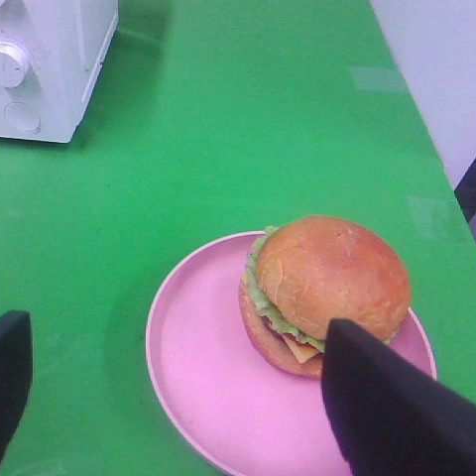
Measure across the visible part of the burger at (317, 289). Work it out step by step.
Physical size ≈ 12.0 cm
Edge pixels: (245, 328), (393, 250)
Size in pixels = sqrt((393 - 245)^2 + (328 - 250)^2) = 167 px
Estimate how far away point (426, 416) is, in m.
0.085
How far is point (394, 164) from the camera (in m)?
0.541
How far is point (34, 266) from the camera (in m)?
0.431
